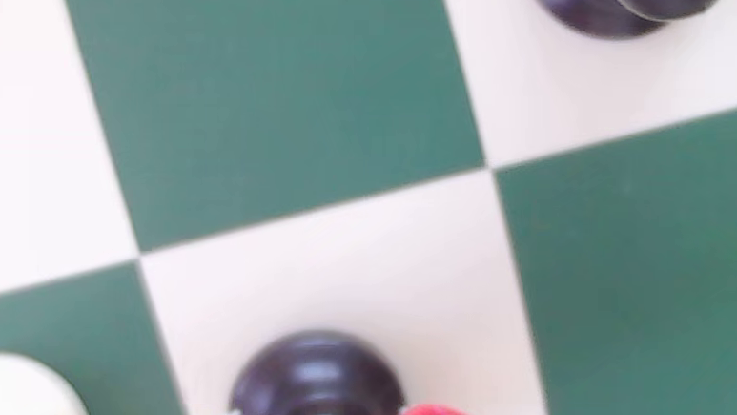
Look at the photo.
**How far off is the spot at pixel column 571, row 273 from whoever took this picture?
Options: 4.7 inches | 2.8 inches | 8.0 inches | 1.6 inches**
4.7 inches

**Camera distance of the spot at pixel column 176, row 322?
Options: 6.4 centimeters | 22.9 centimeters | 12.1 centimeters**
12.1 centimeters

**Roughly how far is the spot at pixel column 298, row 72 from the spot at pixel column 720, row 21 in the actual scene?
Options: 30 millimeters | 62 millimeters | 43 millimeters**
43 millimeters

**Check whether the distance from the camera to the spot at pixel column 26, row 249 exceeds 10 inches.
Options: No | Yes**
No

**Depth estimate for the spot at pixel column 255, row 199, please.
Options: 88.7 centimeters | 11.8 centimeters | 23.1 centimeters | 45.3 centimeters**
11.8 centimeters

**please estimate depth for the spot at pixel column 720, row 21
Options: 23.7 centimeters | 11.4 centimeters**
11.4 centimeters

